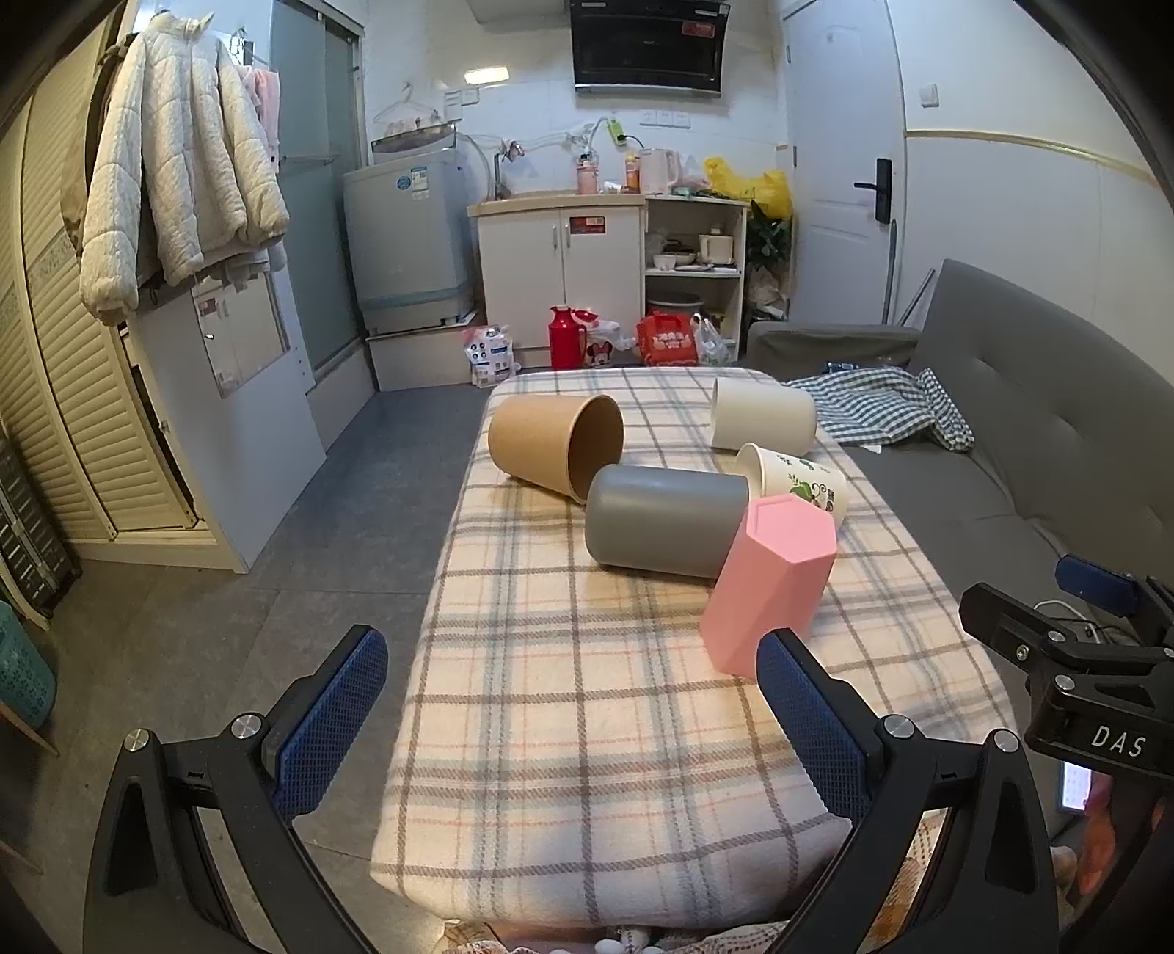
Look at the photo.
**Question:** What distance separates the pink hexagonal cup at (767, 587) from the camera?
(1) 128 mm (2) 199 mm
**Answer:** 2

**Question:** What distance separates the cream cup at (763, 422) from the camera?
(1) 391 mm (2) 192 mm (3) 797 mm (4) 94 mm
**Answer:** 1

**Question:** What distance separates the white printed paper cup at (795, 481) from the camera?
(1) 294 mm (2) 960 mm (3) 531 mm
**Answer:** 1

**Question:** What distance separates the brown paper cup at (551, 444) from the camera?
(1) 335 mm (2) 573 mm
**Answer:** 1

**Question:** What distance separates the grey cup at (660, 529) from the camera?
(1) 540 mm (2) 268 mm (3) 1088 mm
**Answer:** 2

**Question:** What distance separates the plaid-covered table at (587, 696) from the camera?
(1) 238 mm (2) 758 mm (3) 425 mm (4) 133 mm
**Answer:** 1

